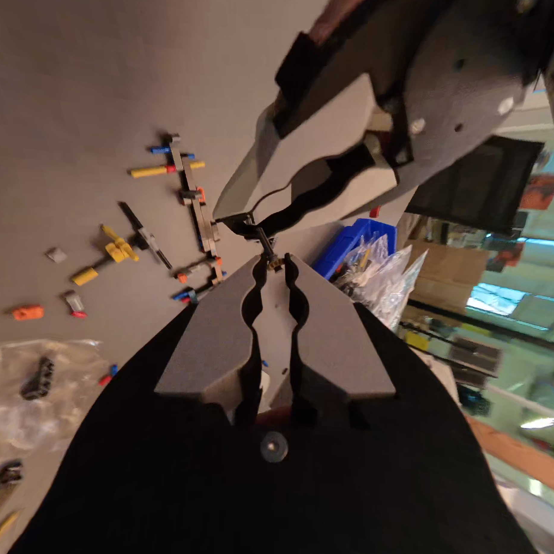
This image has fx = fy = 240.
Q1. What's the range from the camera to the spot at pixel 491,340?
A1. 4108 millimetres

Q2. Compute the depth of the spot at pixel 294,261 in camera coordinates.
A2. 122 millimetres

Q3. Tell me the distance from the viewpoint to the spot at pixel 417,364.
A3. 71 millimetres

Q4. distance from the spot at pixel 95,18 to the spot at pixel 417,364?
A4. 284 millimetres

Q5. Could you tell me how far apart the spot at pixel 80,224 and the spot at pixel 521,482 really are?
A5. 4654 millimetres

